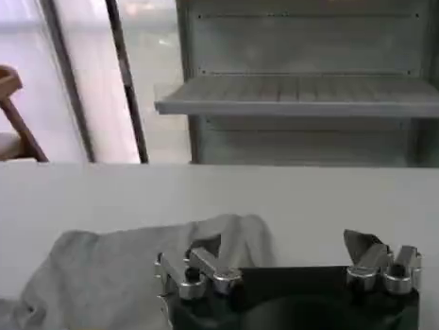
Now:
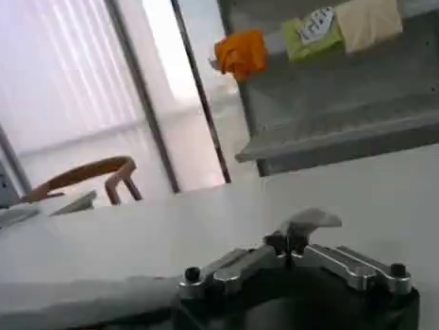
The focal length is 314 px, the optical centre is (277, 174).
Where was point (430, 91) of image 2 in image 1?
[405, 73]
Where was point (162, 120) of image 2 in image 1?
[70, 29]
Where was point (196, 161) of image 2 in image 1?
[112, 94]
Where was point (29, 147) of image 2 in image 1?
out of view
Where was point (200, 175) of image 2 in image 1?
[115, 113]
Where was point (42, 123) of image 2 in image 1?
out of view
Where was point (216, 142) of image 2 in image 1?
[127, 78]
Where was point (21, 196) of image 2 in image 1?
out of view
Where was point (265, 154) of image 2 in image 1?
[199, 110]
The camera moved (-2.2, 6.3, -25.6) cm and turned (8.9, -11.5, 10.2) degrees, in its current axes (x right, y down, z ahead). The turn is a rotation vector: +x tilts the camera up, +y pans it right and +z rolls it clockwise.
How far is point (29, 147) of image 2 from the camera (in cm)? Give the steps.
Same point in image 1: out of view, so can't triangulate
Depth ~ 221.4 cm
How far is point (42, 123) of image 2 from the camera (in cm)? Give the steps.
Same point in image 1: out of view, so can't triangulate
Depth ~ 213.0 cm
